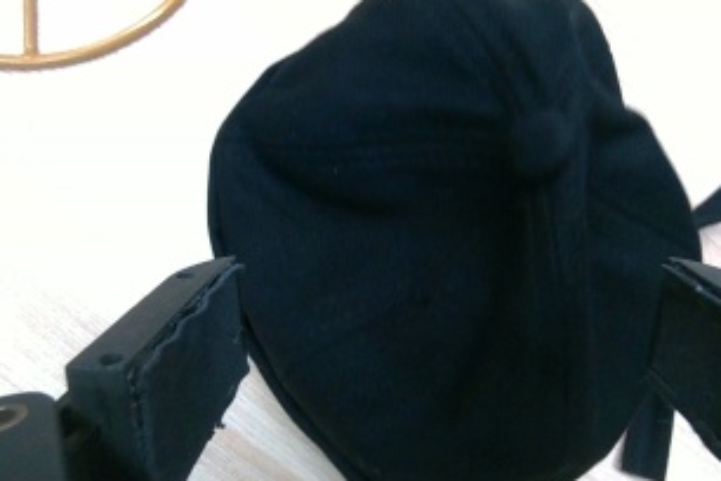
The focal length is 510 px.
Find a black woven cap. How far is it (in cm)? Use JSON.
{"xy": [448, 208], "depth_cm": 14.2}
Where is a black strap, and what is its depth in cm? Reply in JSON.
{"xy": [651, 427], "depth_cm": 21.9}
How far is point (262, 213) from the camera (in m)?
0.170
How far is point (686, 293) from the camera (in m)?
0.082
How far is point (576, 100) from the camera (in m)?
0.123
